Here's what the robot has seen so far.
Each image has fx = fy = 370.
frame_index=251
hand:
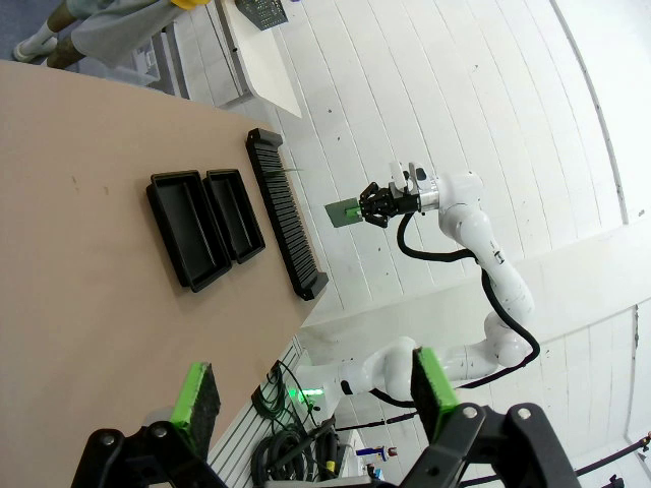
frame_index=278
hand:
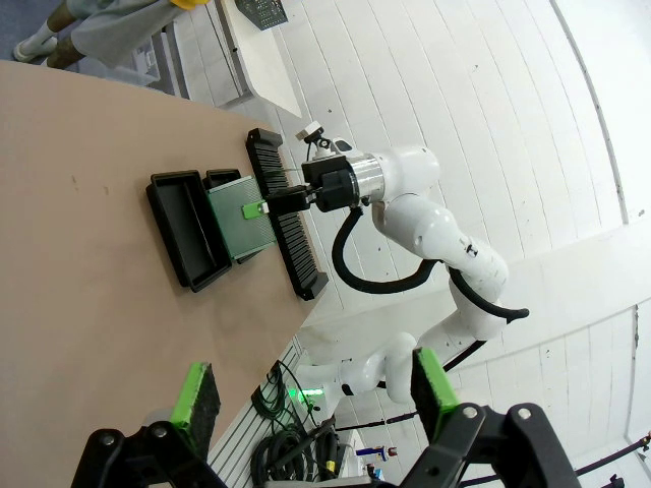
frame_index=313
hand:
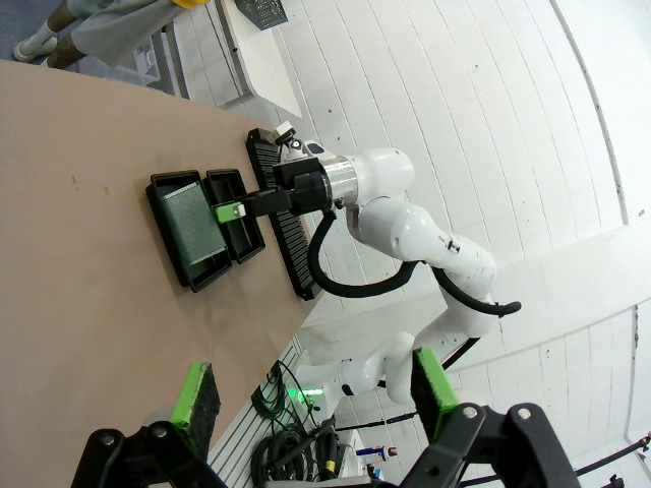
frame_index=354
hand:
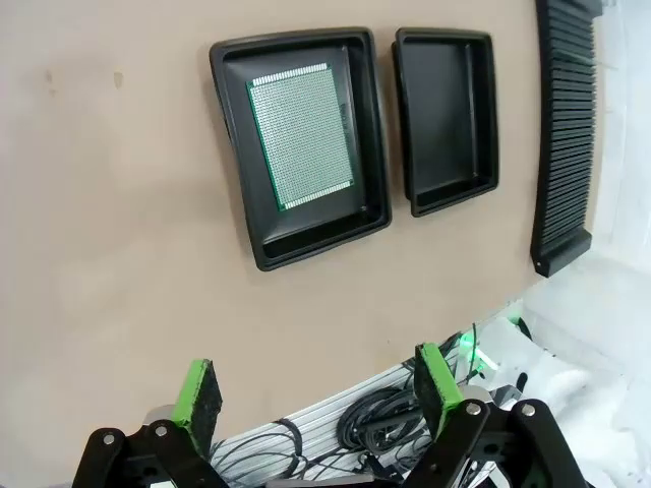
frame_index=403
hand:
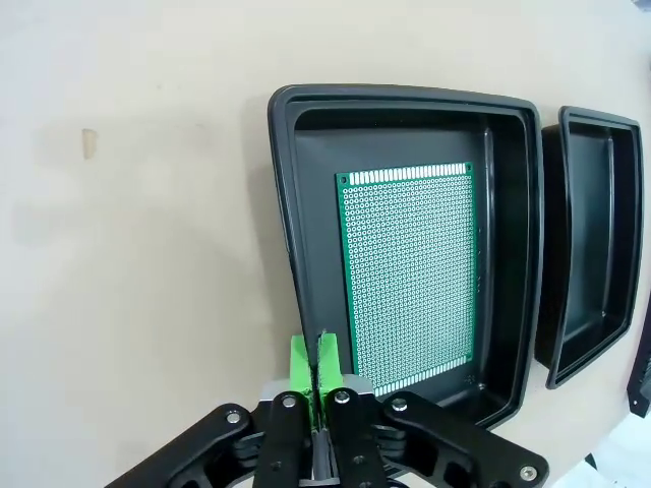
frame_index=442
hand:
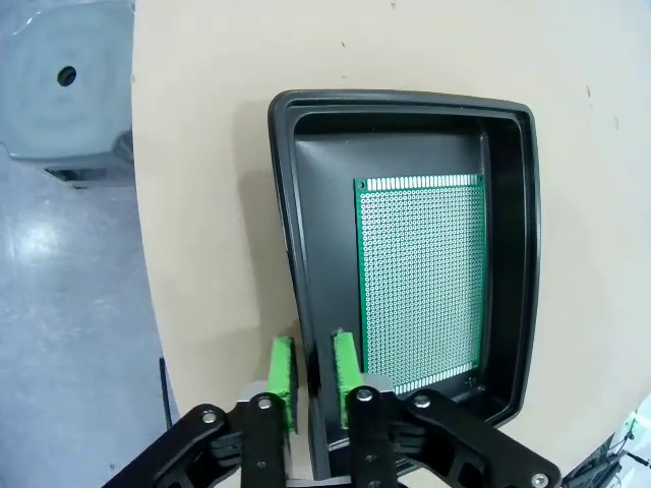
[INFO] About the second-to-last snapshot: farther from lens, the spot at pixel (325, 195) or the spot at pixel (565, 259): spot at pixel (565, 259)
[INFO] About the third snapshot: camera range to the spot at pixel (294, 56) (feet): 7
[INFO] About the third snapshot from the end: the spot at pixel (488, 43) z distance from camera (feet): 1
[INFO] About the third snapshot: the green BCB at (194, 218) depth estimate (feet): 2
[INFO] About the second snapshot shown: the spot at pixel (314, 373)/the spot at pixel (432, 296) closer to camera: spot at pixel (314, 373)
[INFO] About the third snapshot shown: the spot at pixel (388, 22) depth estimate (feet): 6
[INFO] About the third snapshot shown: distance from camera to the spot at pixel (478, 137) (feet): 6
